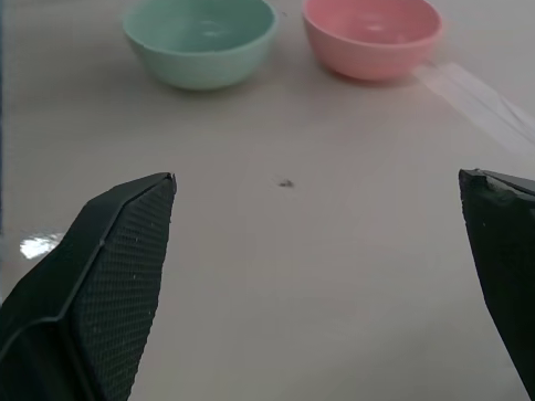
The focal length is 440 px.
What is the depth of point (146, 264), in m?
0.082
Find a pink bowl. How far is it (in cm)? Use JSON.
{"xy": [369, 32], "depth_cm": 45.7}
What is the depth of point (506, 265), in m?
0.079
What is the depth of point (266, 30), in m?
0.378
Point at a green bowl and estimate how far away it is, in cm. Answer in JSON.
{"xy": [200, 38], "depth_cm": 41.5}
